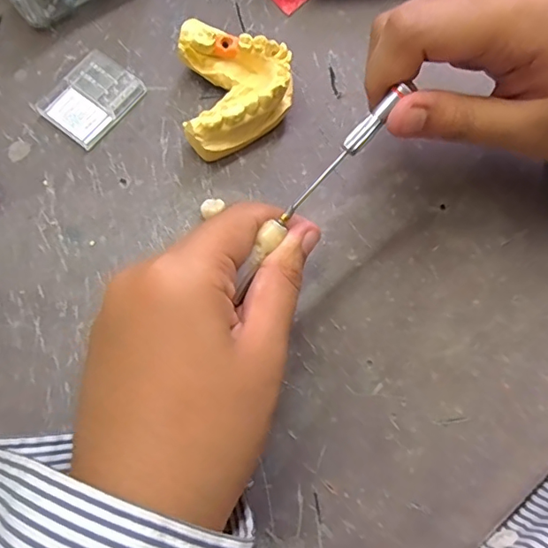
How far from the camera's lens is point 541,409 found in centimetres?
22.4

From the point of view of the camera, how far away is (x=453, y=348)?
230 millimetres

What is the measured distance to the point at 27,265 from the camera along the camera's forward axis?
9.31 inches

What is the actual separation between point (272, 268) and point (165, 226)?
83 mm

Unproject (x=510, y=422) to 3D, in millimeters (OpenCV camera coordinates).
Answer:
(103, 65, 222)

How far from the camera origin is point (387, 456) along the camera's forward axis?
0.712ft

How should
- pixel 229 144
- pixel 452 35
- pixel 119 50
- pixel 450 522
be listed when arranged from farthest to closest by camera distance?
pixel 119 50
pixel 229 144
pixel 450 522
pixel 452 35

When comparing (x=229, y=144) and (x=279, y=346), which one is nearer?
(x=279, y=346)

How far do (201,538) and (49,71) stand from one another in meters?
0.237

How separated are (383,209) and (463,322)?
6.5 cm

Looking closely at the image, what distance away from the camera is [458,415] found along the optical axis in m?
0.222

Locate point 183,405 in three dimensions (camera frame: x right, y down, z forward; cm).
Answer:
(-2.6, 3.7, 14.4)

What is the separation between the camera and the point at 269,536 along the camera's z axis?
0.208 m

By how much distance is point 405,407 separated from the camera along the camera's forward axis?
223 mm

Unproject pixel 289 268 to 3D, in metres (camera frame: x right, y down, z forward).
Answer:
(0.006, -0.002, 0.183)

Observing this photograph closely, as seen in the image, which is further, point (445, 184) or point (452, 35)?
point (445, 184)

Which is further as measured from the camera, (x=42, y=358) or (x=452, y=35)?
(x=42, y=358)

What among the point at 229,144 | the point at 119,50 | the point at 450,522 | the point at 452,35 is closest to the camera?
the point at 452,35

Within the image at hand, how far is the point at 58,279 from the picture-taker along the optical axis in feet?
0.771

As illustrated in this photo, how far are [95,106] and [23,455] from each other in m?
0.164

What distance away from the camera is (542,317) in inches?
9.23

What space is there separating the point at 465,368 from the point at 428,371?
0.055 feet

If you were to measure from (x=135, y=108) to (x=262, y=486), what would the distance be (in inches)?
7.52
